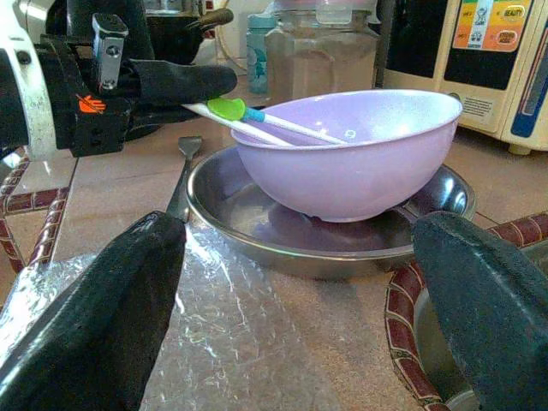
Comparing the toothbrushes at 254,115 and point 175,241, the smaller distance from the camera belongs to point 175,241.
Comparing point 146,276 and point 433,148, the smaller distance from the camera belongs to point 146,276.
Comparing point 461,288 and point 245,288, the smaller distance from the camera belongs to point 461,288.
Point 433,148 lies at a distance from the toothbrushes at 254,115 of about 11.5 cm.
Relative to the camera, point 124,341 sits at a depth of 6.2 cm.
The distance from the camera to point 541,294 is 6.0 cm.
